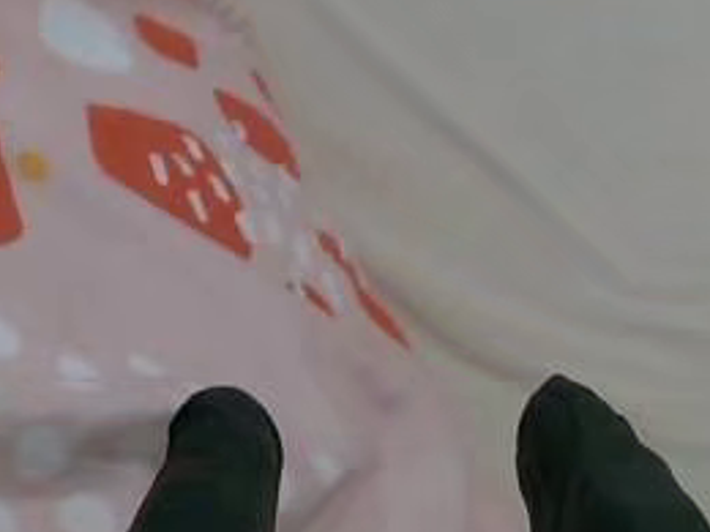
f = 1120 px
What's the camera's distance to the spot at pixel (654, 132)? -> 660 mm.
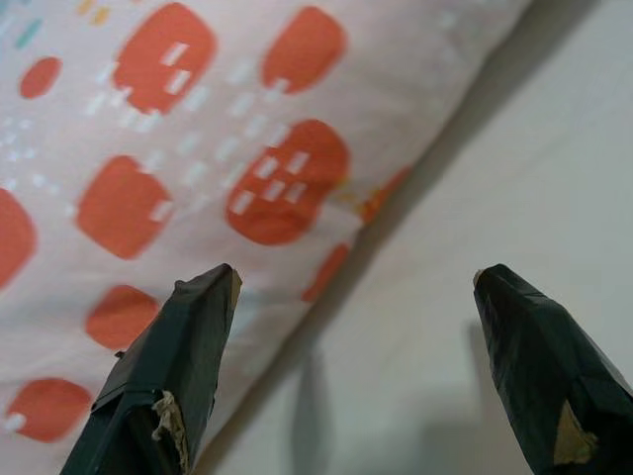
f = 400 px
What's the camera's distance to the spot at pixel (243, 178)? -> 140 mm.
